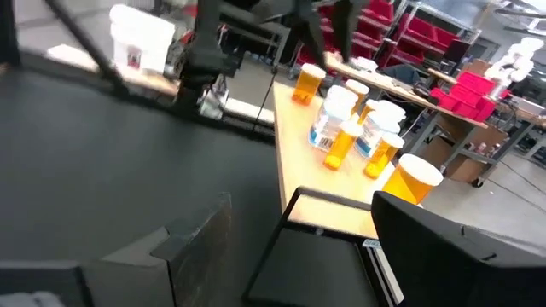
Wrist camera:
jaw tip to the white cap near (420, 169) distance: 23.3 cm
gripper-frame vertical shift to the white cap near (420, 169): 6.2 cm down
